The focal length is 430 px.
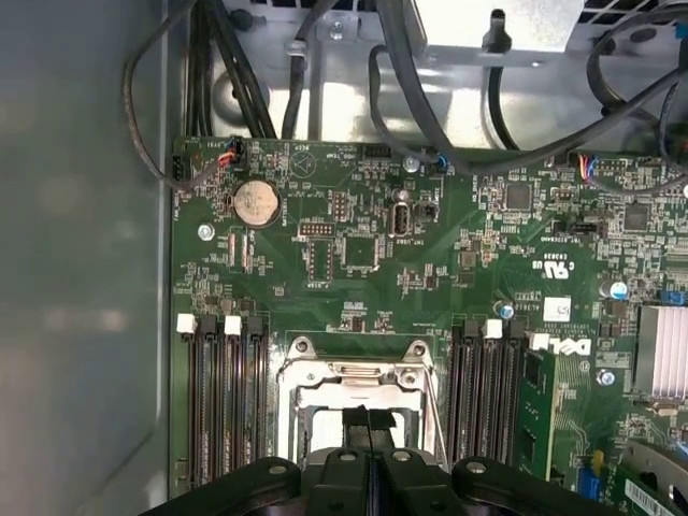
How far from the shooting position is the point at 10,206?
0.341 feet

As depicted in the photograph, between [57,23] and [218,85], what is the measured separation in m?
0.099

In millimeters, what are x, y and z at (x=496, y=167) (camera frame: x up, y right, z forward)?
(44, 69, 192)

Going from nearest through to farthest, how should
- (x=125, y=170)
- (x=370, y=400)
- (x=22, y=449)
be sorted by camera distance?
(x=22, y=449) < (x=125, y=170) < (x=370, y=400)

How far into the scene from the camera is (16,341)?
10.8 centimetres

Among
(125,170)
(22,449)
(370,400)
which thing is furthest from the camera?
(370,400)

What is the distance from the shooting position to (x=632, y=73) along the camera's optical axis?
217 millimetres

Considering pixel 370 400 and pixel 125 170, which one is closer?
pixel 125 170

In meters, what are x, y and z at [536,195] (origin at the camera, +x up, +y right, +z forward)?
(0.033, 0.093, 0.204)

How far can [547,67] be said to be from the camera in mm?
215

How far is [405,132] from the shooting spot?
21.4cm

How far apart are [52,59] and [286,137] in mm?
107

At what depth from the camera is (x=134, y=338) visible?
0.571ft

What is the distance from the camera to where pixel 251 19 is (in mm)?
209

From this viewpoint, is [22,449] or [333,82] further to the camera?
[333,82]

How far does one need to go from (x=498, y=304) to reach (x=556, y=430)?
0.234 feet

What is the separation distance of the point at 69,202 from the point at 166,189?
0.231 feet

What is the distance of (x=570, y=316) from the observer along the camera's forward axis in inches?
8.19

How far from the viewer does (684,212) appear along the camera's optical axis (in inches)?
8.11

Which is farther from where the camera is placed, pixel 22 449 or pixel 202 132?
pixel 202 132

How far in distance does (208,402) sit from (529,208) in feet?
0.596

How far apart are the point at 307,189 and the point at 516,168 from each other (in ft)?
0.318

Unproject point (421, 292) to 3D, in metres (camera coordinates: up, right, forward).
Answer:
(-0.014, 0.038, 0.206)
